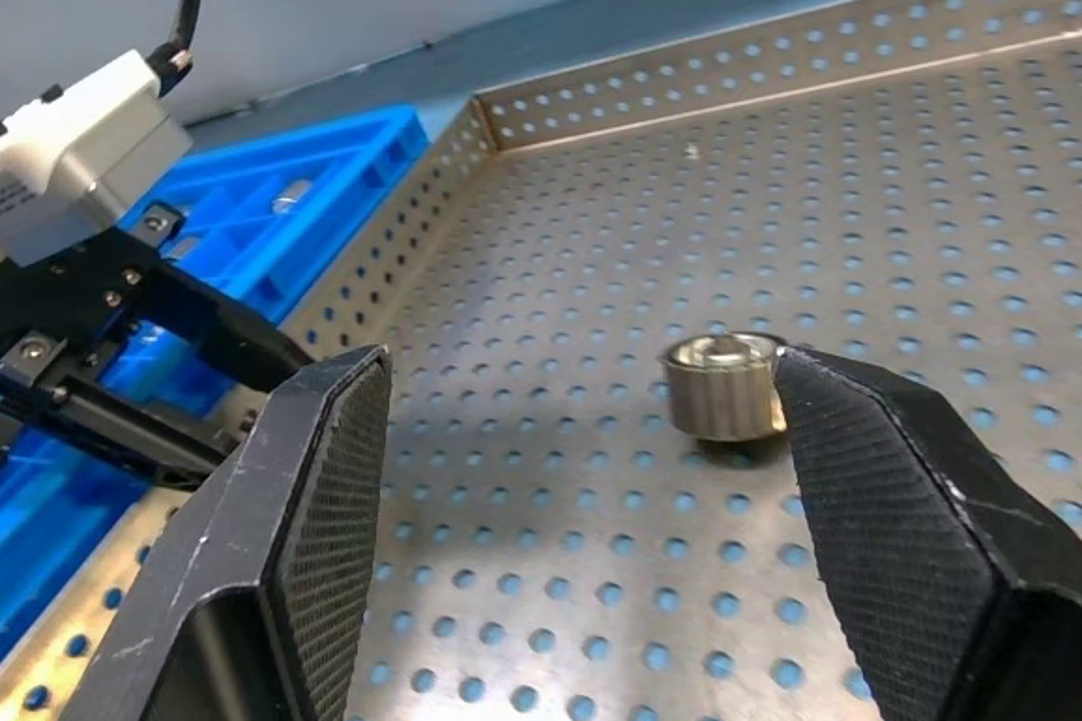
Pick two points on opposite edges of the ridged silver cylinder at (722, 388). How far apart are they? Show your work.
Physical span ≈ 3.0 cm
Endpoints: (718, 336), (727, 440)
Span in pixels = √((727 - 718)² + (440 - 336)²) = 104 px
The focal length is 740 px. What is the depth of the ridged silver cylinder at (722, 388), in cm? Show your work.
Distance = focal length · physical span / span in pixels = 740 · 3.0 / 104 = 21.3 cm
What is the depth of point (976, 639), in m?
0.060
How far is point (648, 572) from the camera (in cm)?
19.2
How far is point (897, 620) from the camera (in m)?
0.072
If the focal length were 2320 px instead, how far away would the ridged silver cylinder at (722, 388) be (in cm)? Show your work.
Distance = focal length · physical span / span in pixels = 2320 · 3.0 / 104 = 66.9 cm
